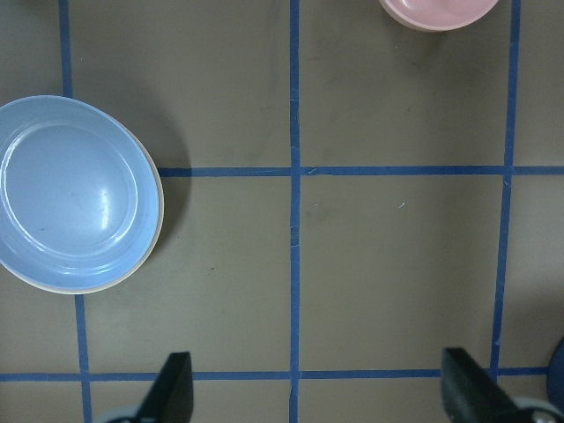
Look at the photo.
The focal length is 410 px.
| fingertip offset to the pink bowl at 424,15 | right: 13.1 centimetres / up: 23.4 centimetres / forward: 29.1 centimetres |
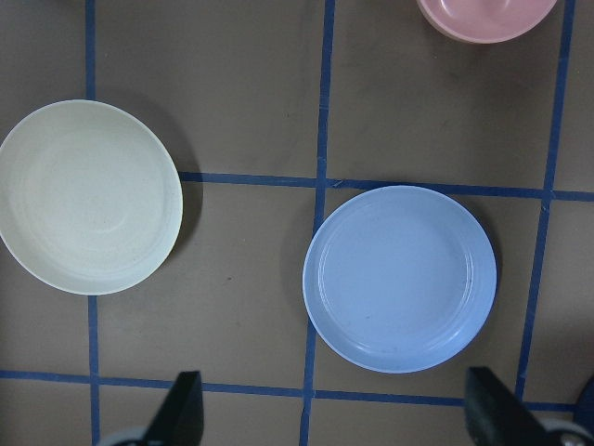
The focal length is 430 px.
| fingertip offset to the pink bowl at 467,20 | right: 15.1 centimetres / up: 22.9 centimetres / forward: 28.8 centimetres |
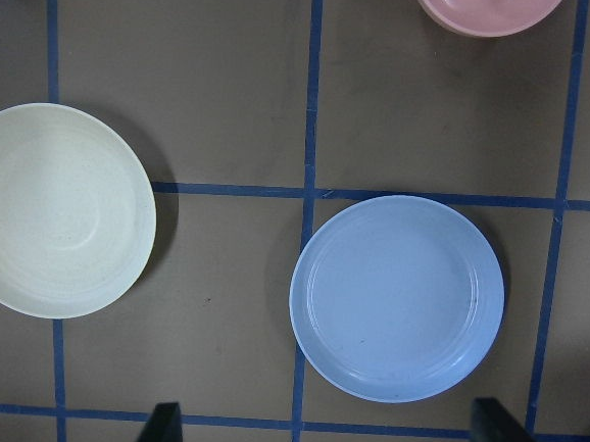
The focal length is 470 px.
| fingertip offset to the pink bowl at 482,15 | right: 15.7 centimetres / up: 22.9 centimetres / forward: 28.3 centimetres |
